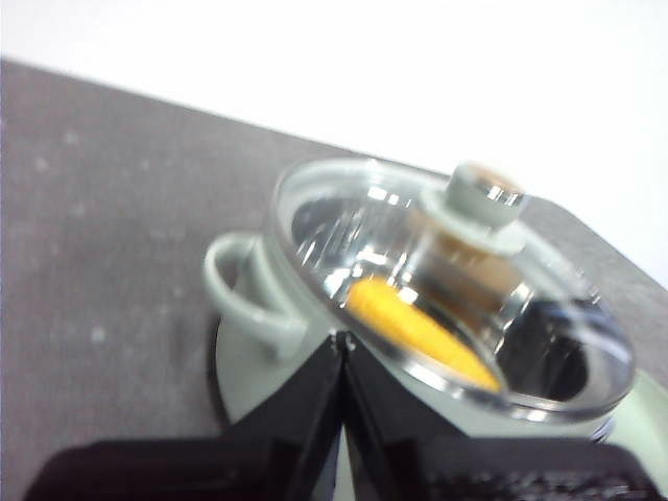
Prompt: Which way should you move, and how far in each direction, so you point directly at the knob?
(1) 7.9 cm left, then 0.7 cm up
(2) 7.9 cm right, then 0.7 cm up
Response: (2)

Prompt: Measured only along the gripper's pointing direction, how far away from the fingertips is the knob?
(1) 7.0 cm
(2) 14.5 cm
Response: (2)

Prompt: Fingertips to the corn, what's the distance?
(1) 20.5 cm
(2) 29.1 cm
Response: (1)

